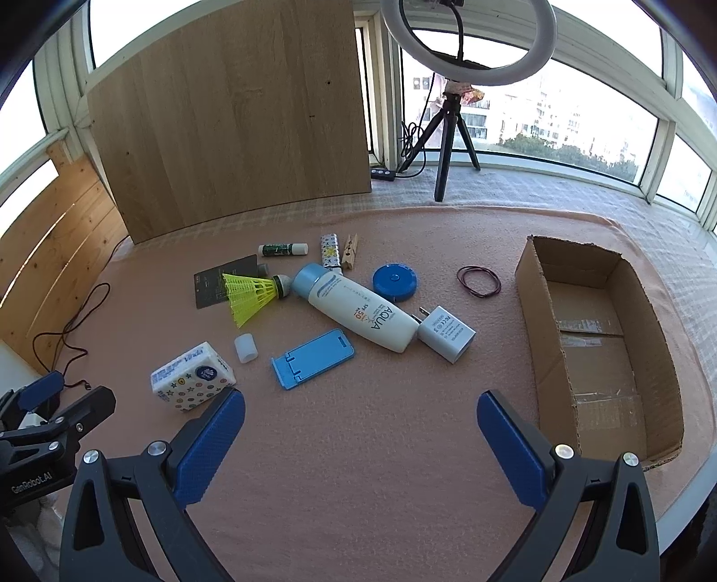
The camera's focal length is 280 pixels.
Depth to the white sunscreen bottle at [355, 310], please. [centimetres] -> 27.0
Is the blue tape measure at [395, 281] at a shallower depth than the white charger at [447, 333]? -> no
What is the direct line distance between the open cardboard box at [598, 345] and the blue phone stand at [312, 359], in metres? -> 0.323
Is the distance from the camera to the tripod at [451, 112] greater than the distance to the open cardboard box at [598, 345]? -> yes
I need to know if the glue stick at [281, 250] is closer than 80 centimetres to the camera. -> yes
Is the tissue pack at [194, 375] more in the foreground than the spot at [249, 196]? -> yes
